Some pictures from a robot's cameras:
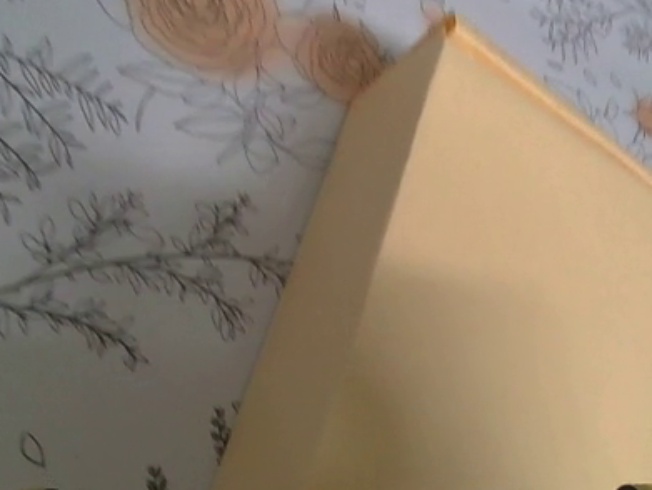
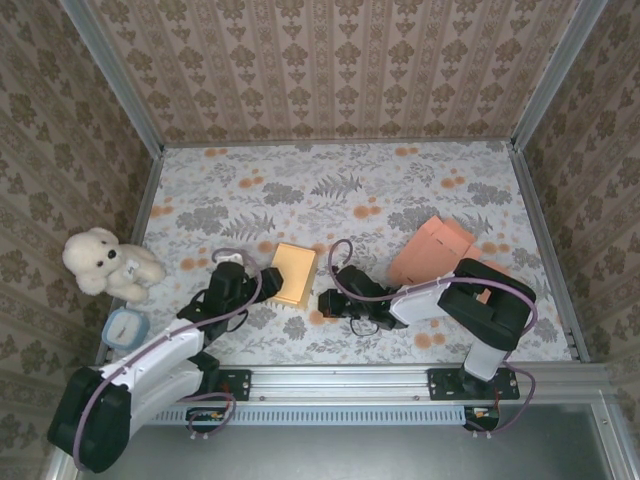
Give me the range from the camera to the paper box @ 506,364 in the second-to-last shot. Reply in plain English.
Approximately 5 inches.
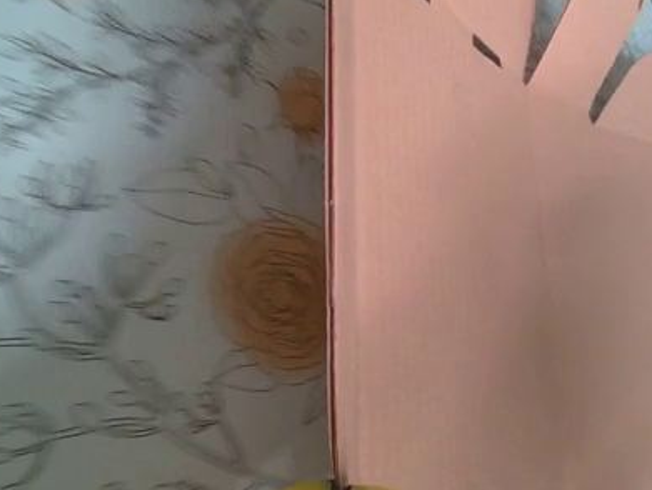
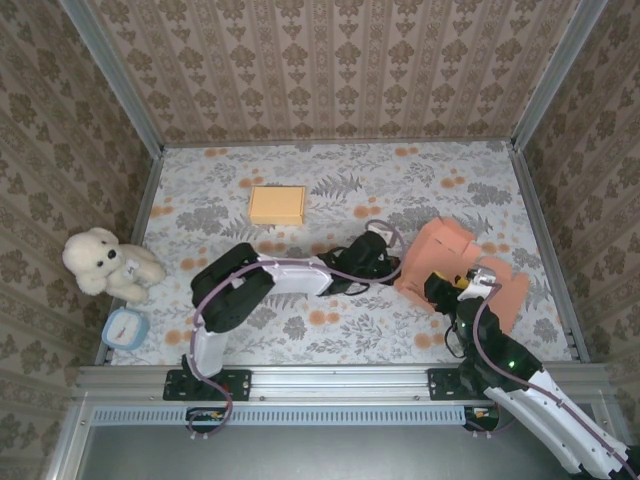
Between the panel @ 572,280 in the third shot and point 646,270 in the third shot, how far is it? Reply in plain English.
I get 2 inches.
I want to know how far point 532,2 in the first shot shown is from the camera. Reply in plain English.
Approximately 9 inches.
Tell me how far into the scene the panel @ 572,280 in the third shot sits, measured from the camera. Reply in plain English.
The depth is 9 inches.
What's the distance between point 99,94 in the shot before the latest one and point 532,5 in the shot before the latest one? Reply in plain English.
About 6 inches.
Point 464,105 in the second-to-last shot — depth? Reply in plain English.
It's 8 inches away.
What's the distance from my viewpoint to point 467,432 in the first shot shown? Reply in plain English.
That's 5 inches.
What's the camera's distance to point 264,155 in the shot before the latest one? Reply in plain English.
7 inches.
